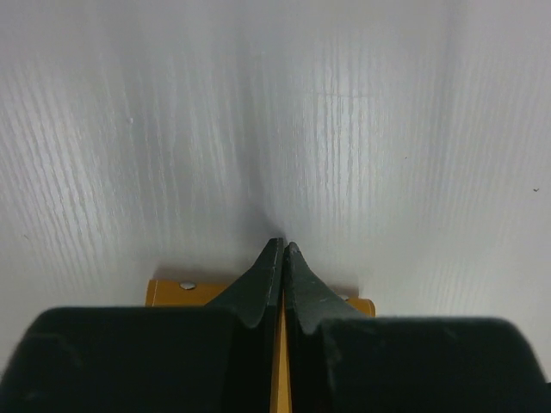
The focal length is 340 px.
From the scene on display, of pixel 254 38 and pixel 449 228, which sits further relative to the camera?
pixel 449 228

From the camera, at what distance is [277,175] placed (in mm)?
137

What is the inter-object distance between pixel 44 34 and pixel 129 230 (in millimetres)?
70

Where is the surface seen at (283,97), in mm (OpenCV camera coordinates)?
(1, -41, 126)

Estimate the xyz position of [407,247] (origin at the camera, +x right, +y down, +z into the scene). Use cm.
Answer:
(6.3, 2.0, 16.6)

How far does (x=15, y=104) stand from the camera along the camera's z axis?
109 millimetres

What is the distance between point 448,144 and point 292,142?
0.072 m

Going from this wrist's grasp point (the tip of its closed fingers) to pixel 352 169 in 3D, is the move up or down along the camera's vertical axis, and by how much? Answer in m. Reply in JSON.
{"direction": "up", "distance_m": 0.035}

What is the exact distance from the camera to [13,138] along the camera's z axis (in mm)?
112

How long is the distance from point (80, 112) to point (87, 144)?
0.011 metres

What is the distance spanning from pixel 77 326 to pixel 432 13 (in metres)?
0.149

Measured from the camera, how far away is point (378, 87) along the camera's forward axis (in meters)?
0.133

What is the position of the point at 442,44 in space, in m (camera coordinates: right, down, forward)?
(0.065, -0.065, 0.132)

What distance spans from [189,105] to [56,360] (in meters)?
0.103

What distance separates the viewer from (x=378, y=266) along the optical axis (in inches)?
6.55

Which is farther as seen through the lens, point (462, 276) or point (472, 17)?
point (462, 276)

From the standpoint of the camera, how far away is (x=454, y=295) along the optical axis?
18.6cm

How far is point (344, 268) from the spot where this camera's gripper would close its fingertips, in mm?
35

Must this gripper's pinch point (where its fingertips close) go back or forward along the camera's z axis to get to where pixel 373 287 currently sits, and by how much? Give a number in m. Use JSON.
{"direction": "forward", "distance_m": 0.022}

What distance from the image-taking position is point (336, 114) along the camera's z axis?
133mm

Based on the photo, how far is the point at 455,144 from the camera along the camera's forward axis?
150 millimetres

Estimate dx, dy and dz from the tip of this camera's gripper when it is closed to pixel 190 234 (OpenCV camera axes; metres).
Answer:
(-0.038, -0.008, -0.011)

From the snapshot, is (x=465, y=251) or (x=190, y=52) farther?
(x=465, y=251)

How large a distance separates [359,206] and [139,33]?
0.354 feet

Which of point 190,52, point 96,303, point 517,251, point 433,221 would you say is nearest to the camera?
point 190,52

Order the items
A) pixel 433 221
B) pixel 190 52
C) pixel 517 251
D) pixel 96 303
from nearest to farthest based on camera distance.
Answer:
1. pixel 190 52
2. pixel 96 303
3. pixel 433 221
4. pixel 517 251

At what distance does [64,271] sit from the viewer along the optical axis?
13.3 centimetres
